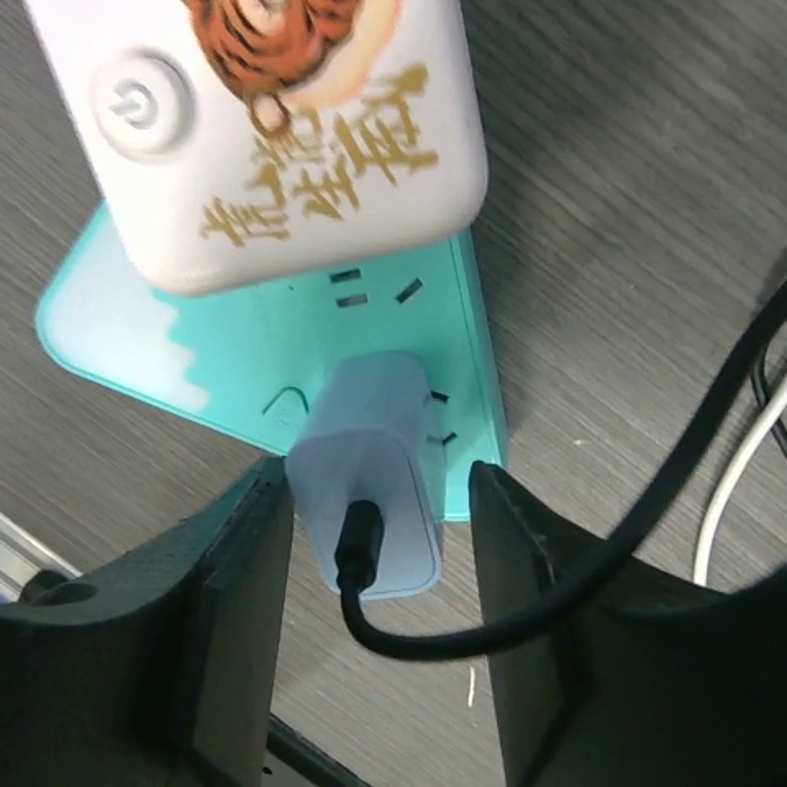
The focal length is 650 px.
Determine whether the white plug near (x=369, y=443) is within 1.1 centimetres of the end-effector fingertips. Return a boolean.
False
